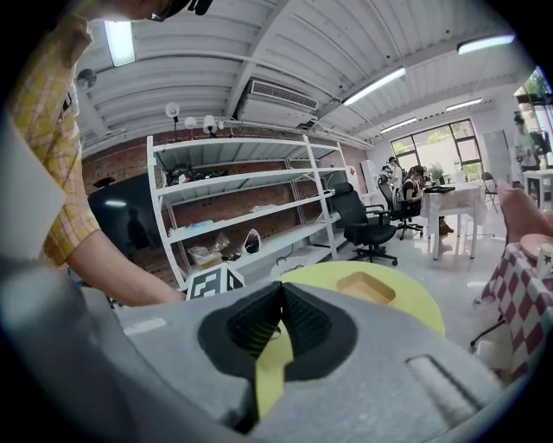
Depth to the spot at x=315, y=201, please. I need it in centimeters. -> 280.2
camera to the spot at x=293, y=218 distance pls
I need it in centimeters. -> 245.1
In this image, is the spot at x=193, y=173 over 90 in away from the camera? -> no
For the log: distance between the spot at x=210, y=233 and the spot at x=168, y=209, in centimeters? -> 63.1
